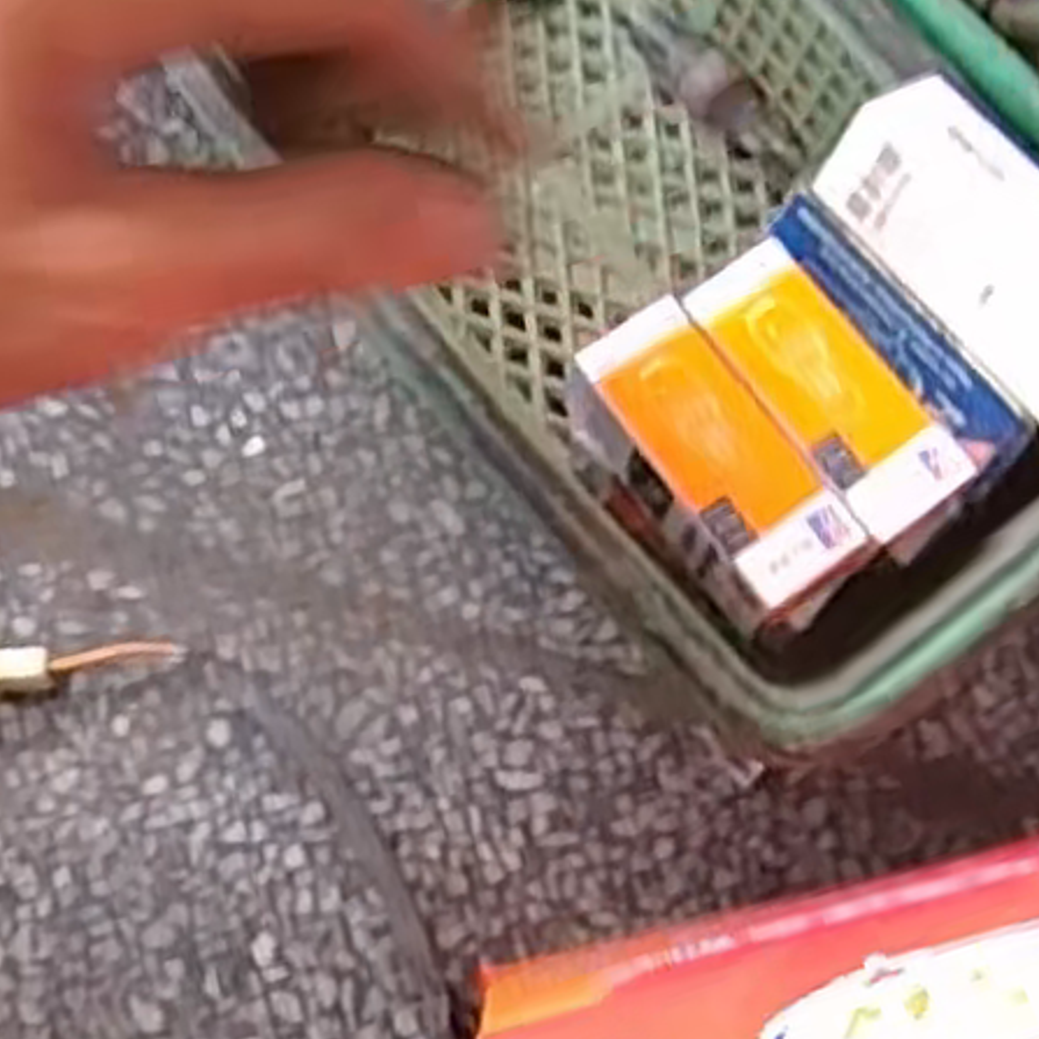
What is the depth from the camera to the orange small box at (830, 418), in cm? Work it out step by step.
Edge pixels: (724, 267), (937, 529)
Physical size across the line of sight ≈ 7.0 cm
Apparent size = sqrt((937 - 724)^2 + (529 - 267)^2) = 338 px
Focal length ≈ 1600 px
Distance from the camera = focal length * physical size / apparent size = 1600 * 7.0 / 338 = 33.1 cm
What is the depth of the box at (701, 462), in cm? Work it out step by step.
Edge pixels: (591, 344), (813, 614)
Physical size across the line of sight ≈ 7.2 cm
Apparent size = sqrt((813 - 591)^2 + (614 - 344)^2) = 350 px
Distance from the camera = focal length * physical size / apparent size = 1600 * 7.2 / 350 = 32.9 cm
